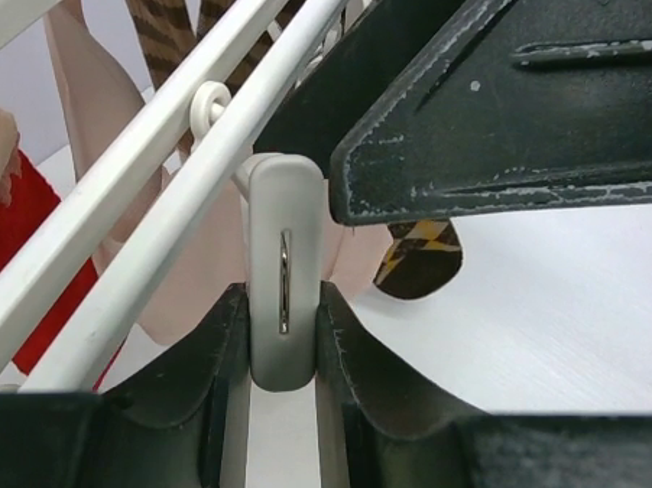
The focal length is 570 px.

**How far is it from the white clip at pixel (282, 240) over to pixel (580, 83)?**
60 mm

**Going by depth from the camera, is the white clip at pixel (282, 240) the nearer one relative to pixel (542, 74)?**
Nope

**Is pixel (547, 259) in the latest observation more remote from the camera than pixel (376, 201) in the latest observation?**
Yep

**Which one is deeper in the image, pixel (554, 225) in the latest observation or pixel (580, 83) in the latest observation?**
Pixel (554, 225) in the latest observation

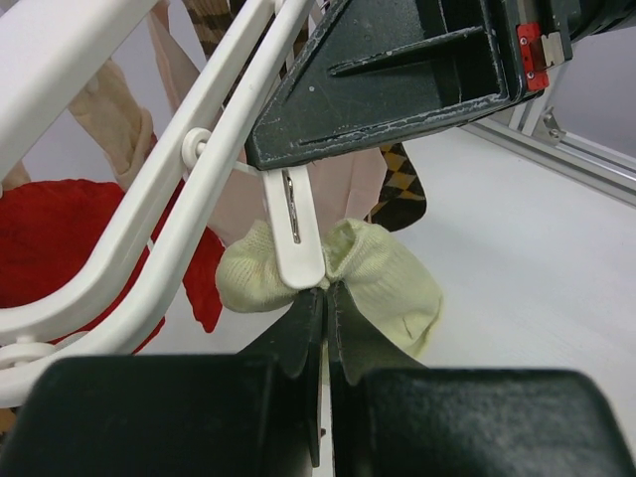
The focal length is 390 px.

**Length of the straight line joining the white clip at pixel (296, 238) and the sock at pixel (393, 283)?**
55 mm

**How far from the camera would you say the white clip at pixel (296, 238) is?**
134 mm

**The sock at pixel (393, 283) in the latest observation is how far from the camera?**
168 mm

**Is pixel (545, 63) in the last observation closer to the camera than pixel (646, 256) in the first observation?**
Yep

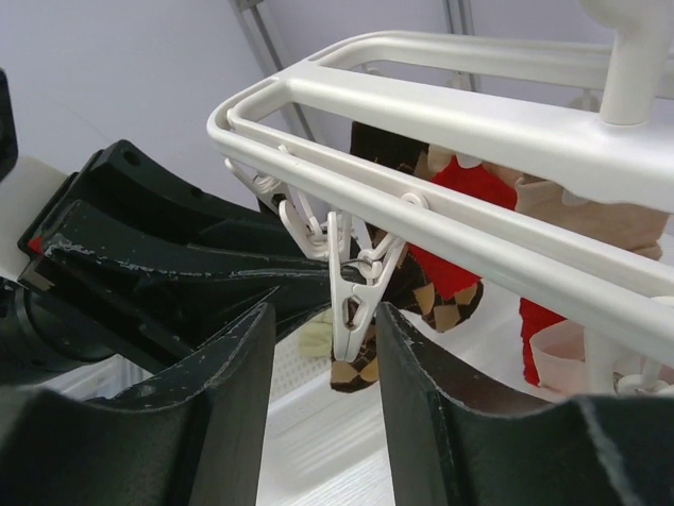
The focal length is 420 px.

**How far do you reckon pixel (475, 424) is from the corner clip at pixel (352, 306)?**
126 mm

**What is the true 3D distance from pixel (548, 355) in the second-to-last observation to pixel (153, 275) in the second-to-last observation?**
470 mm

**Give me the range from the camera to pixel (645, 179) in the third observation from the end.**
99 mm

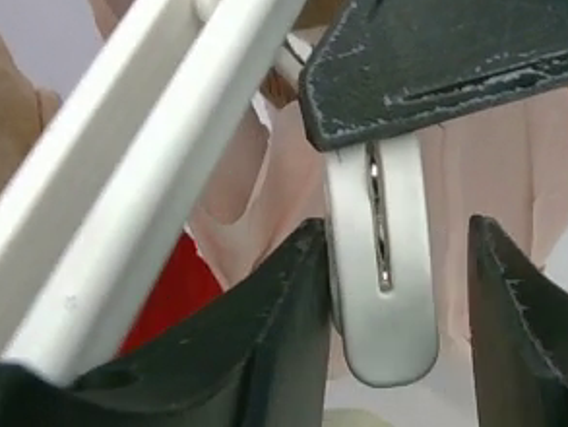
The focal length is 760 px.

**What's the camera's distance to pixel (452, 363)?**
473 mm

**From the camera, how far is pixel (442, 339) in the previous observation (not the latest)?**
572 mm

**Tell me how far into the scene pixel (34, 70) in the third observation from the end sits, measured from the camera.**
134 mm

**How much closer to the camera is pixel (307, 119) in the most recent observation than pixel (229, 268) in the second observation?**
28 mm

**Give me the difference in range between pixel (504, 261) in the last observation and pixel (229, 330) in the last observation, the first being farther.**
21 mm

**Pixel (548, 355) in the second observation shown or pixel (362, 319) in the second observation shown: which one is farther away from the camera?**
Pixel (548, 355) in the second observation shown

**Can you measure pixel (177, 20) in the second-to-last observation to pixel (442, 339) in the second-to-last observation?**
563 mm

